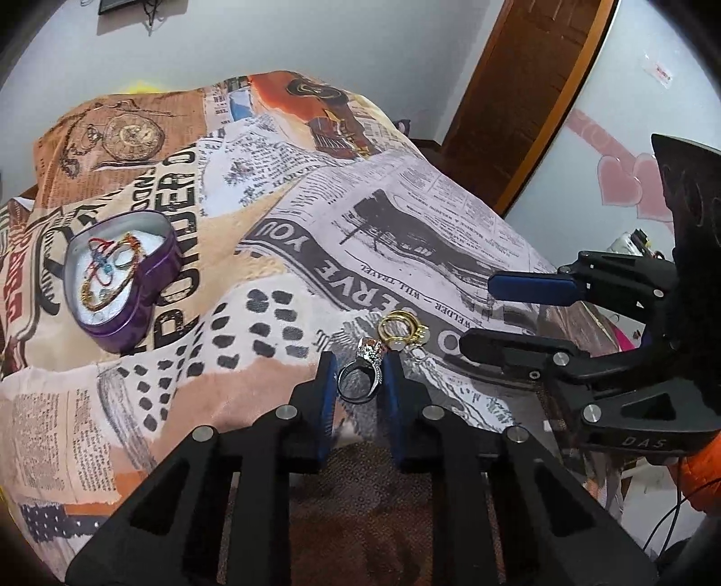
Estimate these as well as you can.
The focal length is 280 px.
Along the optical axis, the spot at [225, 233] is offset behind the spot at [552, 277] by 73 mm.
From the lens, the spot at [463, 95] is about 1604 mm away.
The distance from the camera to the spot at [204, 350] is 115 mm.
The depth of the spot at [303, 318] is 139 mm.
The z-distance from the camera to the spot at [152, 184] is 206 mm.
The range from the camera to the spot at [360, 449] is 99 mm.
